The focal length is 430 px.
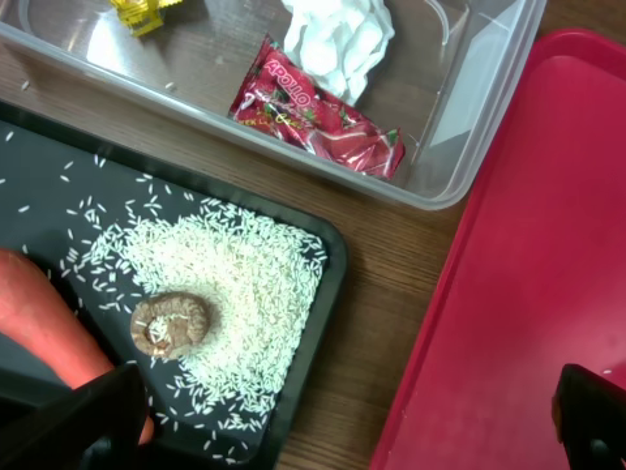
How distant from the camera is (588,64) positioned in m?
0.302

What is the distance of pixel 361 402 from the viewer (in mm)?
296

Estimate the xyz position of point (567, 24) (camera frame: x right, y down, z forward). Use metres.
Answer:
(0.195, -0.162, 0.305)

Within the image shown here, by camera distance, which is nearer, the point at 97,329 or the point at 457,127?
the point at 457,127

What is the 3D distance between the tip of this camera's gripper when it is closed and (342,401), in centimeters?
21.7

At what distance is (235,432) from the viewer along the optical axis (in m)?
0.289

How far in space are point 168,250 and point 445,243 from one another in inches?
7.50

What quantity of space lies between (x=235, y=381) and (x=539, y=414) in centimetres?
22.2

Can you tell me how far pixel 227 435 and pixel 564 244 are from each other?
276 mm

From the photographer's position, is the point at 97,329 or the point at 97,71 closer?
the point at 97,71

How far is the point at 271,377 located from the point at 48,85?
242mm

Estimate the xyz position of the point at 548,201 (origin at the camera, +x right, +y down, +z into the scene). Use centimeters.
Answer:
(17.6, -2.5, 30.0)

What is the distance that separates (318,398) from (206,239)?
134 millimetres

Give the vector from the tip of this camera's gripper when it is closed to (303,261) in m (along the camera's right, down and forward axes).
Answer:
(-0.014, -0.016, 0.197)

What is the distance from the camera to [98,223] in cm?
28.8

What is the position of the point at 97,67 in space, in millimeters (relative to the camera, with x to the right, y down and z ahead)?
(-111, -87, 230)

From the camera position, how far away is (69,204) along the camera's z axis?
0.946ft

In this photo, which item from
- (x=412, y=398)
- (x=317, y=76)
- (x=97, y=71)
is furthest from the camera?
(x=412, y=398)

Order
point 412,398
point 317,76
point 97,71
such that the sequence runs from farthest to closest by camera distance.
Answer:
point 412,398 → point 317,76 → point 97,71

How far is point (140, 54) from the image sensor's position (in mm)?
294

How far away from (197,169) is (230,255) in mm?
62

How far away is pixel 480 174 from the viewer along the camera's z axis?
0.295 m

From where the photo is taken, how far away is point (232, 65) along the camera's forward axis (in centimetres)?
29.6

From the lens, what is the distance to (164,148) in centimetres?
29.4

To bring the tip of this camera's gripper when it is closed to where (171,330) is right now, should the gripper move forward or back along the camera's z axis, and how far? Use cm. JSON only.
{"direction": "forward", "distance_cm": 16.4}

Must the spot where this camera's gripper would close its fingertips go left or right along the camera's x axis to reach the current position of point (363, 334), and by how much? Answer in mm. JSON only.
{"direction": "right", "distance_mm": 27}

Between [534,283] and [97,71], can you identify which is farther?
[534,283]
